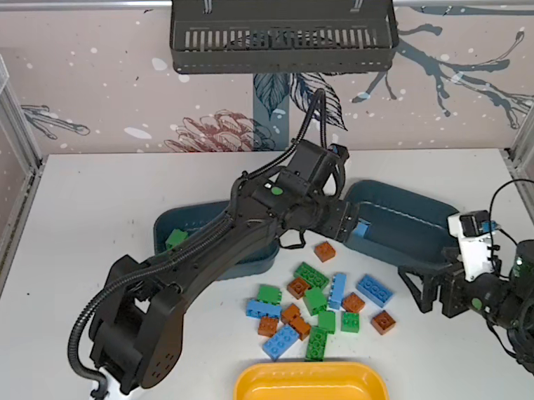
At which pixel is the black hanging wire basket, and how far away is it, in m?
(245, 35), 1.102 m
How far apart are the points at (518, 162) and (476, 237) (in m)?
0.72
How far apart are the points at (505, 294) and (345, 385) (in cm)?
33.1
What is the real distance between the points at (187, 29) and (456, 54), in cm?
57.7
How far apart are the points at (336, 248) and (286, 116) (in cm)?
35.6
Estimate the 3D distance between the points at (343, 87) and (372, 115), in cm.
11.8
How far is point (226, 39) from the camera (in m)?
1.10
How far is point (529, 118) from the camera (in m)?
1.21
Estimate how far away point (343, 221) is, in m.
0.83
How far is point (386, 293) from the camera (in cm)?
97.7
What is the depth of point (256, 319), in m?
0.96
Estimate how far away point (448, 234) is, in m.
0.72
